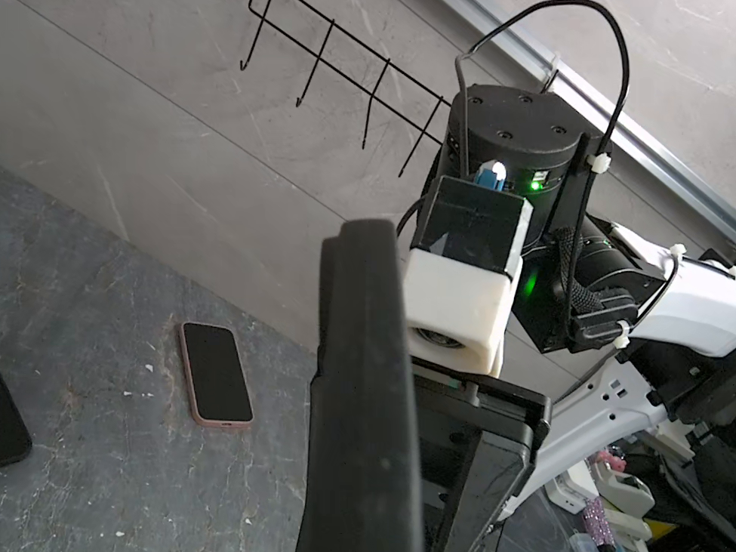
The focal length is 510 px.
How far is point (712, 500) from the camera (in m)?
1.511
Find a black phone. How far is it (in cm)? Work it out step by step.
Pixel: (221, 405)
Endpoints: (185, 380), (243, 370)
Size in the image = √((243 - 185)² + (380 - 370)²) = 59 px
Physical size ≈ 7.4 cm
Distance = focal length × physical size / size in the image = 510 × 7.4 / 59 = 64.0 cm
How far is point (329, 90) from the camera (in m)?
0.650
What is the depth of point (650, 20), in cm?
57.3
